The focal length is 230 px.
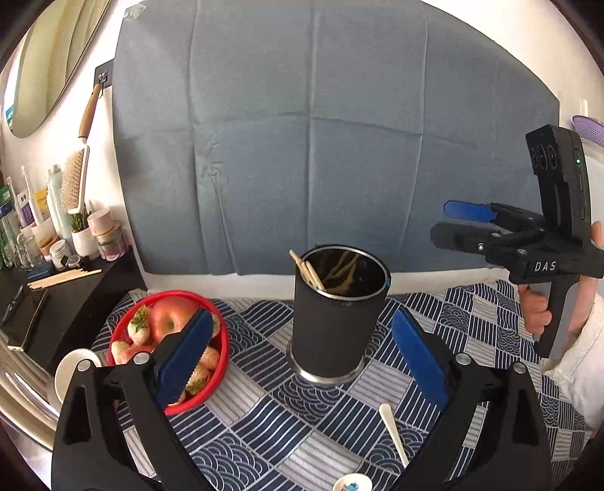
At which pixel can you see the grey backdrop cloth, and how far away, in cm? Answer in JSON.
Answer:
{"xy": [321, 144], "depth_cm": 35.0}

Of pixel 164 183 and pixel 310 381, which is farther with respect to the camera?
pixel 164 183

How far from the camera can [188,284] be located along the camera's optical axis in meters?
0.463

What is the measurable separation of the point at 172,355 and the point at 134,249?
1.619 feet

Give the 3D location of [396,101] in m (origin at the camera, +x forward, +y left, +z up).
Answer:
(0.317, -0.163, 0.246)

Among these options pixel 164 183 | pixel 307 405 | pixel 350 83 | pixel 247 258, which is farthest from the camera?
pixel 247 258

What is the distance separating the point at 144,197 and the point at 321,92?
0.378m

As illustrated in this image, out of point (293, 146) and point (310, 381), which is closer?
point (310, 381)

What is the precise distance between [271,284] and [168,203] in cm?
26.1

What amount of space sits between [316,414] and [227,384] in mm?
126

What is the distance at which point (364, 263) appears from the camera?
11.24 inches

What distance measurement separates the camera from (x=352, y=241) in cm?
44.8

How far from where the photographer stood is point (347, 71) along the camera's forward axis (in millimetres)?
293

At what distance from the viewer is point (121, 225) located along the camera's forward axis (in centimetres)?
39.0

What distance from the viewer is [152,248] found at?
0.431 m

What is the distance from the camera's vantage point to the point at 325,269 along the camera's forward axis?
0.298 m

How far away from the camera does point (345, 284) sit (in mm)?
305

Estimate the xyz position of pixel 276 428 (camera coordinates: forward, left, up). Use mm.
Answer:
(217, 31, -223)
